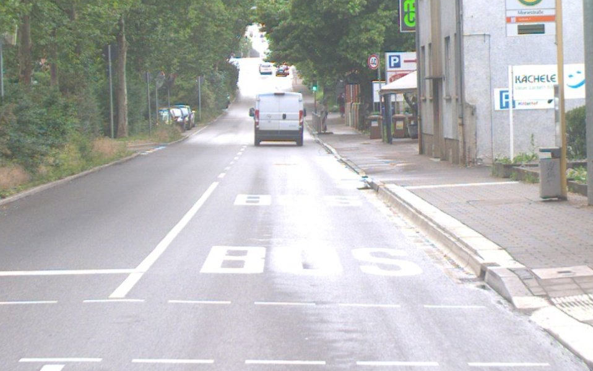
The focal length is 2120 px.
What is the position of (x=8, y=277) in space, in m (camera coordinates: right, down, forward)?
(-2.68, 0.85, 19.76)

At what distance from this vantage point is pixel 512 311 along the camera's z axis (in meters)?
17.0

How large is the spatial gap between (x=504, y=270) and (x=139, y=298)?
4066 mm

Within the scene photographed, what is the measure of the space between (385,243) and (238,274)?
5.00 metres

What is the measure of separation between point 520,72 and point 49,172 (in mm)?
13016

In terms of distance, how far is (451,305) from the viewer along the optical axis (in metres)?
17.6

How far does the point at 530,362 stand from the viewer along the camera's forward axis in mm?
13635

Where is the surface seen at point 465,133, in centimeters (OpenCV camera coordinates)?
(452, -137, 5667)

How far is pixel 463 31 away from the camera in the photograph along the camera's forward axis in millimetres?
55925

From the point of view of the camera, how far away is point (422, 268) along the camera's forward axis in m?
21.6

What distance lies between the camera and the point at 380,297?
18.0 m

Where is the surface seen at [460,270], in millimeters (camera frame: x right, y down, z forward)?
(1642, 849, 21302)

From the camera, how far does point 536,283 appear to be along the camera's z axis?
18.2m

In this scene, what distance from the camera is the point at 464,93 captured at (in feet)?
185

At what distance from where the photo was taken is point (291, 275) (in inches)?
792
